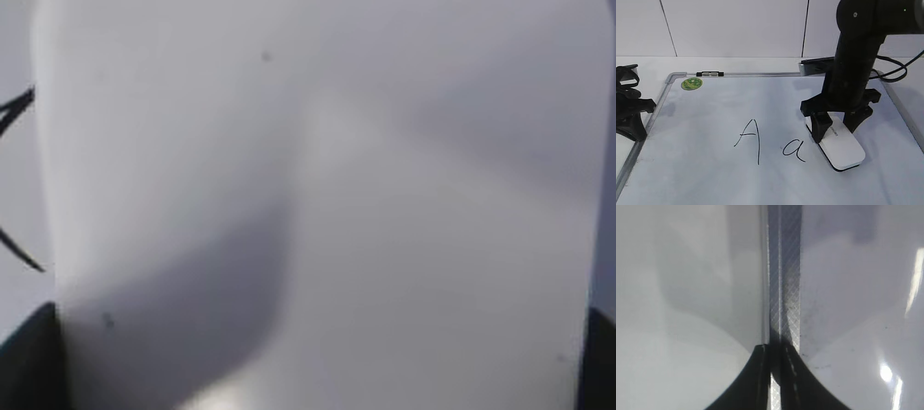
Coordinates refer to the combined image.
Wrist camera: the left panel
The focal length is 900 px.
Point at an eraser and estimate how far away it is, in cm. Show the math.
Location: (321, 168)
Edges: (54, 272), (589, 272)
Span in the image = 589 − 54 = 535 px
Actual span ≈ 6.3 cm
Distance from the camera = focal length × actual span ÷ span in the image = 900 × 6.3 ÷ 535 = 10.6 cm
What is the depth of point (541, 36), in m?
0.098
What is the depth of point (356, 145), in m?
0.102
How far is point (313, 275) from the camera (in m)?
0.106
